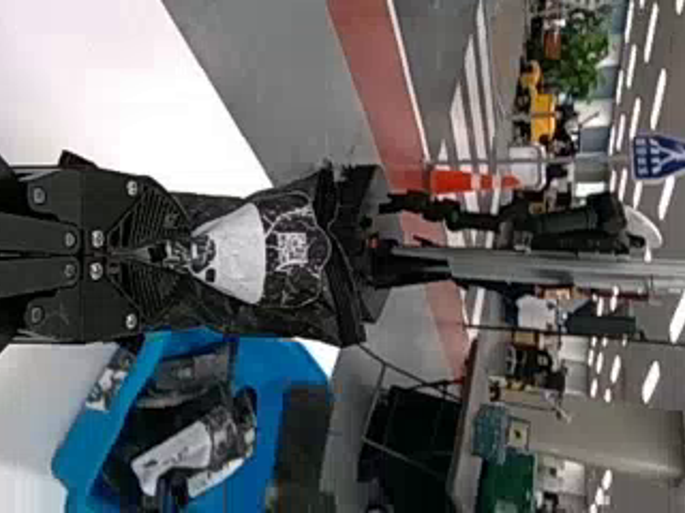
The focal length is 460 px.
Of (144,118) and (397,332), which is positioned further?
(397,332)

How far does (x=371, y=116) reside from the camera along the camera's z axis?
9.492ft

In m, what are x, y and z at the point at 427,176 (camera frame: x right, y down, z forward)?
(0.731, -0.696, 4.031)

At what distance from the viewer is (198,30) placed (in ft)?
5.030

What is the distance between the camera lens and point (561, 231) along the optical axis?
1680 millimetres

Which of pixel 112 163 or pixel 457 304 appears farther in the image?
pixel 457 304

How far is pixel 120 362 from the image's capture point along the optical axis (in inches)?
15.44

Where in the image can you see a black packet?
(292, 293)

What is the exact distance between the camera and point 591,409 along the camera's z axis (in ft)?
20.189

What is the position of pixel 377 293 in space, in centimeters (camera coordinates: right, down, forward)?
(16.1, 17.2, 212.8)

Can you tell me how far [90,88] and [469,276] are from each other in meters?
1.743

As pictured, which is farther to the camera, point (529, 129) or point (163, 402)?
point (529, 129)

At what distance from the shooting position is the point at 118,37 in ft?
1.320

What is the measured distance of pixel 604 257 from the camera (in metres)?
1.734

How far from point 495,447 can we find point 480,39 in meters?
5.285

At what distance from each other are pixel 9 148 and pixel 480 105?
6268 mm

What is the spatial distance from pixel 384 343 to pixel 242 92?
7.345ft

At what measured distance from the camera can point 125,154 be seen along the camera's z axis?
0.416 metres
